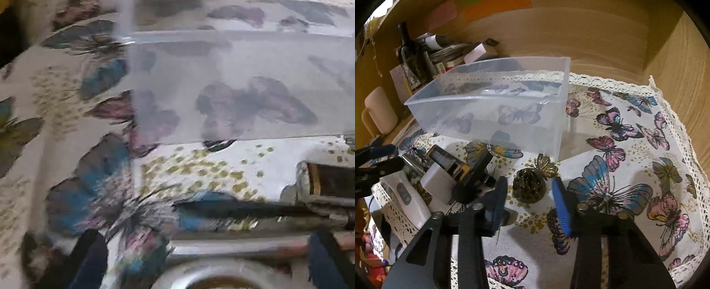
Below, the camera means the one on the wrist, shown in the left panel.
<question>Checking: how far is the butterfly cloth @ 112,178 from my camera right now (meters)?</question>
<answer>0.173 meters</answer>
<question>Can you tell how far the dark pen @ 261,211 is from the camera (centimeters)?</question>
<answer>16.2 centimeters</answer>
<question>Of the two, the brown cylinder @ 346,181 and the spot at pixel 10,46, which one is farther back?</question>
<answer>the spot at pixel 10,46</answer>
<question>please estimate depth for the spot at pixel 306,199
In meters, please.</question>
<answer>0.154 meters</answer>
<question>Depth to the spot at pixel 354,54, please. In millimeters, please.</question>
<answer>143 millimeters</answer>
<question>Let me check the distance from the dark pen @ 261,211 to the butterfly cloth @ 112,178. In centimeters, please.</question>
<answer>8.0 centimeters</answer>
